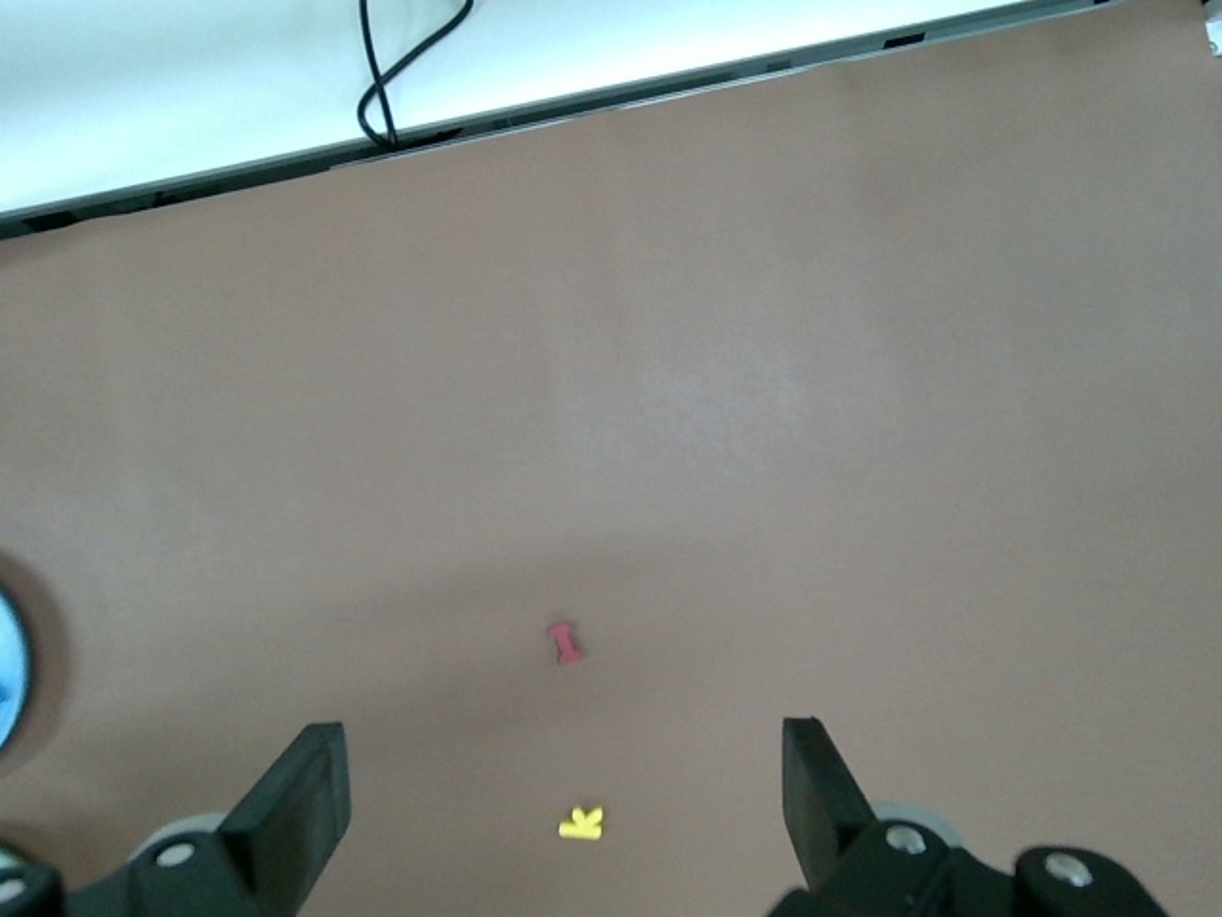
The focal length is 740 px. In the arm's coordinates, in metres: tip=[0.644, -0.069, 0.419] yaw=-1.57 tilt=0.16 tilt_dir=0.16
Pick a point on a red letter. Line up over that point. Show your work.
Red letter: pixel (564, 644)
Going straight down, the gripper lands at: (611, 558)
Gap right in the image ≈ -0.039 m
Gap up in the image ≈ -0.068 m
Image right, in the arm's axes = (cos(yaw), sin(yaw)) = (cos(-1.57), sin(-1.57)) = (0.001, -1.000)
Image up, in the arm's axes = (-sin(yaw), cos(yaw)) = (1.000, 0.001)
Move = gap right × image right + gap up × image up = -0.039 × (0.001, -1.000) + (-0.068) × (1.000, 0.001) = (-0.068, 0.039) m
New position = tip + move = (0.644, -0.069) + (-0.068, 0.039) = (0.576, -0.030) m
Distance to move = √((-0.068)² + 0.039²) = 0.078 m
Lined up already (within 0.02 m)? 0.078 ≥ 0.02, so no
